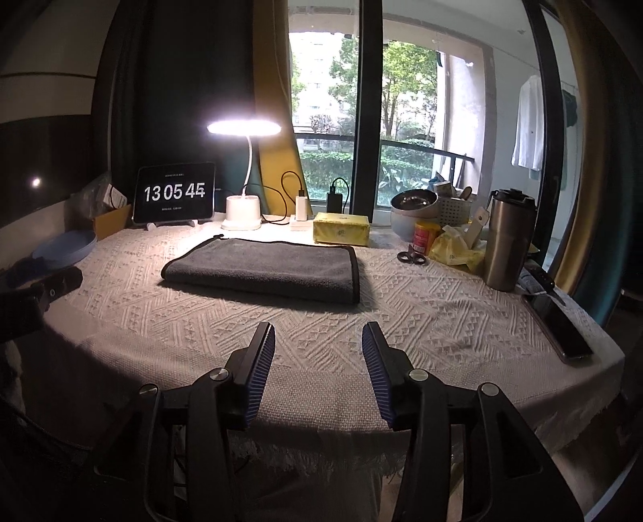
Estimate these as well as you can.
camera range to the yellow tissue pack: 52 cm
estimated depth of the lit desk lamp: 45 cm
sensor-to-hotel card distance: not in this picture
shallower of pixel (481, 181) and the clock screen: the clock screen
